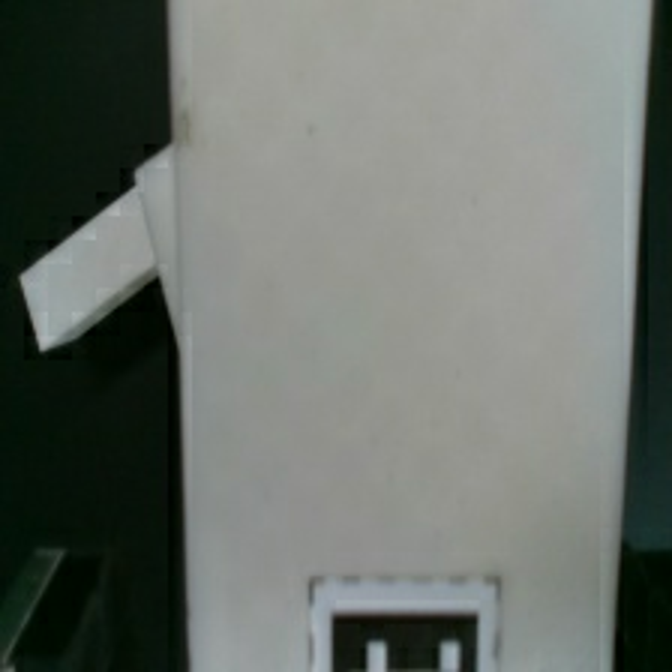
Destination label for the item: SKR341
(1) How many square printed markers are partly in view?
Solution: There is one square printed marker partly in view.
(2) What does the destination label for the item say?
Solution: SKR341
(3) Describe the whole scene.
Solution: A large, pale, flat upright surface fills most of the view against a dark background. A light-coloured angular piece sticks out from its left side, and part of a black-and-white patterned square shows at the bottom. A dim, dark object with a lighter edge sits in the lower left corner.
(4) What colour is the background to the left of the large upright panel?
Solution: Very dark, nearly black
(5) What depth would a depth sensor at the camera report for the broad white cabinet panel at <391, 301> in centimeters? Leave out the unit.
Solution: 5.9
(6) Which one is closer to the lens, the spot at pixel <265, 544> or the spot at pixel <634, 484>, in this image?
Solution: spot at pixel <265, 544>
